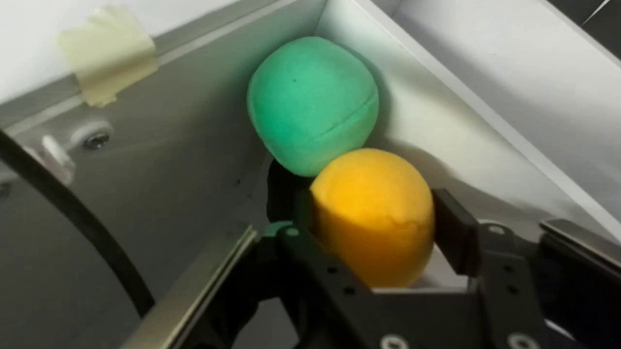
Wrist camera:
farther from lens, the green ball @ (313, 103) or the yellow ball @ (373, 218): green ball
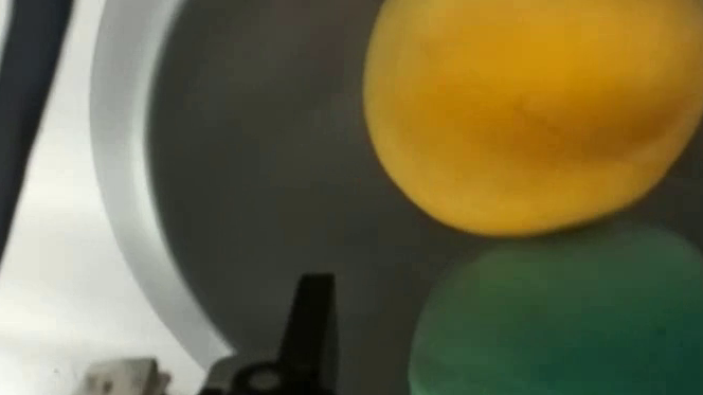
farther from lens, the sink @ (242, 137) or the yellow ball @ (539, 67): sink
